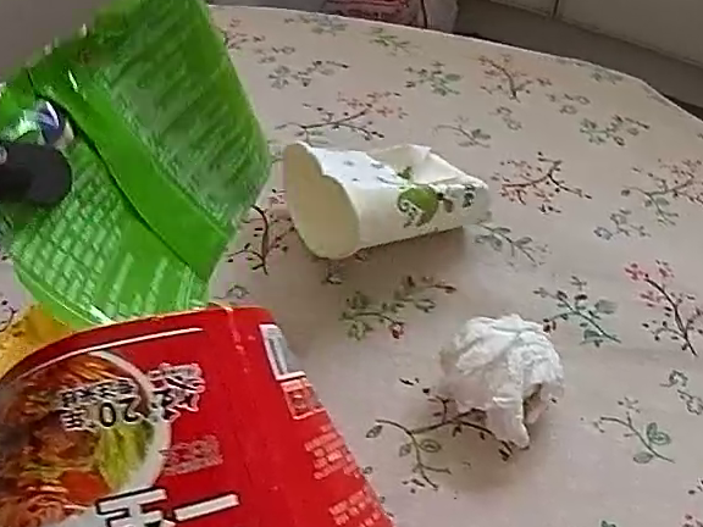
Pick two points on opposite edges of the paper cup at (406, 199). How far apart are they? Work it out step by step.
Actual size ≈ 9.9 cm
Endpoints: (283, 199), (490, 199)
Size in the image = 490 − 283 = 207 px
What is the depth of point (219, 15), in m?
0.515
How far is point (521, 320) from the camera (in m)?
0.320
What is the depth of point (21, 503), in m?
0.157
